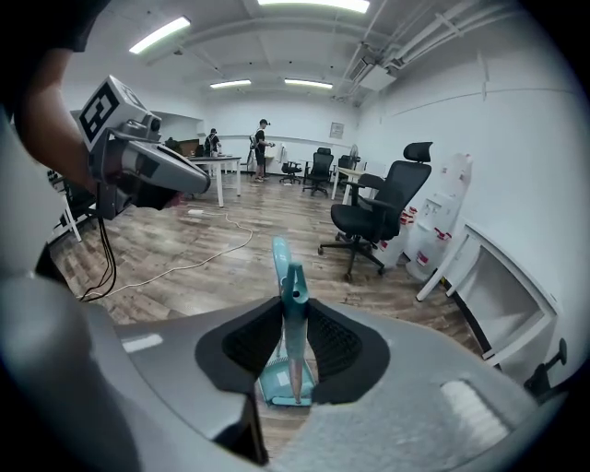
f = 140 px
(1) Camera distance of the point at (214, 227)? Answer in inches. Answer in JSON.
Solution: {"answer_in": 60.7}
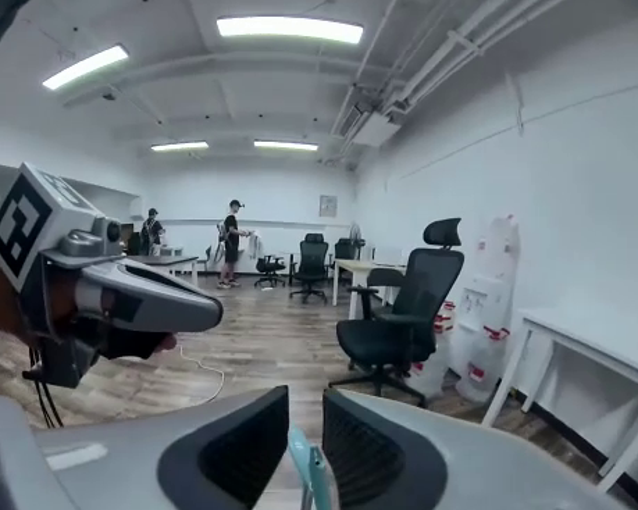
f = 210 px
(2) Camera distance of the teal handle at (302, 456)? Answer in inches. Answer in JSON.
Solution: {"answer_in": 8.5}
